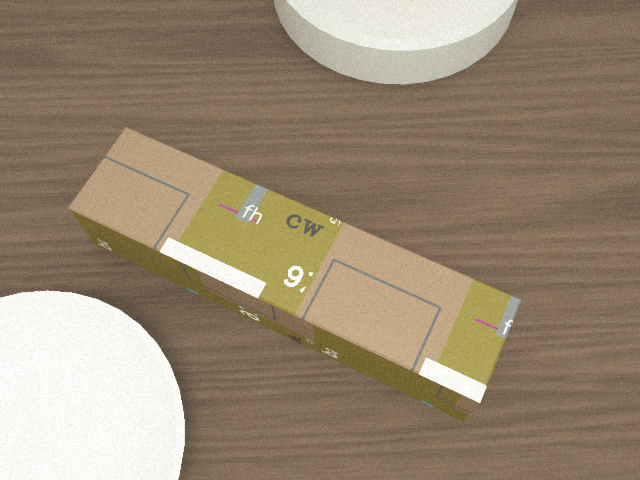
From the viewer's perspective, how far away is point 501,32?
1.260ft

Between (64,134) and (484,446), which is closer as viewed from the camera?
(484,446)

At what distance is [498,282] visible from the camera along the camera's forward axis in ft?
1.104

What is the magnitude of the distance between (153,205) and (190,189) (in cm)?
1.7

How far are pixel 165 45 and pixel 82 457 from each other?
8.73 inches

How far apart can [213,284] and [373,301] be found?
0.069m

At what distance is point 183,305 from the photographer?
1.095ft

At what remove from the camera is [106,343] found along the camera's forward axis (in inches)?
12.26

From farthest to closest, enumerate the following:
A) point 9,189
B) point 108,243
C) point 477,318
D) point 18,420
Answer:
point 9,189, point 108,243, point 18,420, point 477,318

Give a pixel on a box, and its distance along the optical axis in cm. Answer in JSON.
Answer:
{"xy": [298, 272], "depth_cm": 29.7}

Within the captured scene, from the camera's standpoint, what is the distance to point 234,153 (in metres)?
0.368

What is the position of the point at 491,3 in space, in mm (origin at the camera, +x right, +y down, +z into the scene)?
(87, -119, 362)

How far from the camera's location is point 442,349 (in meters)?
0.283

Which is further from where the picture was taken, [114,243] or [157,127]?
[157,127]

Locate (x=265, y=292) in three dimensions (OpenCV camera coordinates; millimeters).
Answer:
(-22, 21, 294)

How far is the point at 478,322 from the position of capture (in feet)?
0.942

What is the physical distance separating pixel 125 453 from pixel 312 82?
0.685 feet

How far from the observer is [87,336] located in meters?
0.313
